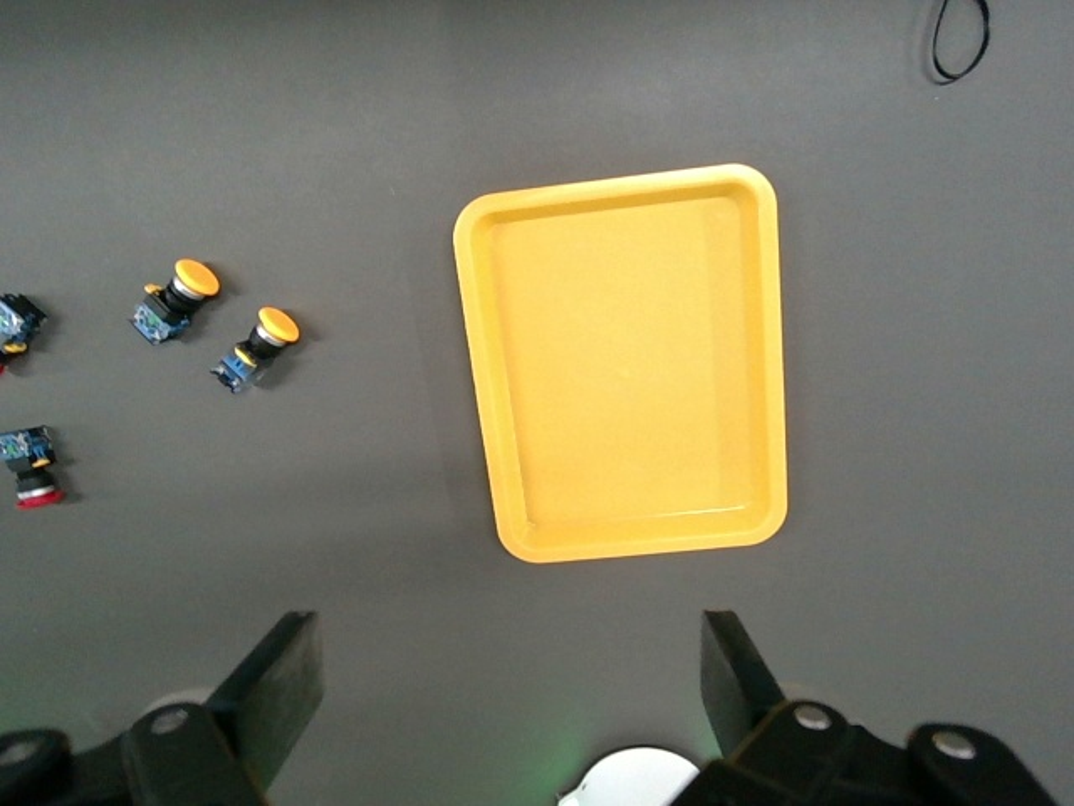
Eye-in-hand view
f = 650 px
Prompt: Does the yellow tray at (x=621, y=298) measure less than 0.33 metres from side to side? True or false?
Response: true

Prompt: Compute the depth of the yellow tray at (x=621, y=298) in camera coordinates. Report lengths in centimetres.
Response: Close to 57.0 centimetres.

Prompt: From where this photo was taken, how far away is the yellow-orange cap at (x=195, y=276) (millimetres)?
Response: Close to 568 millimetres.

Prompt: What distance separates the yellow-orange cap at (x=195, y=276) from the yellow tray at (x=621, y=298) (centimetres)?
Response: It comes to 37.6 centimetres.

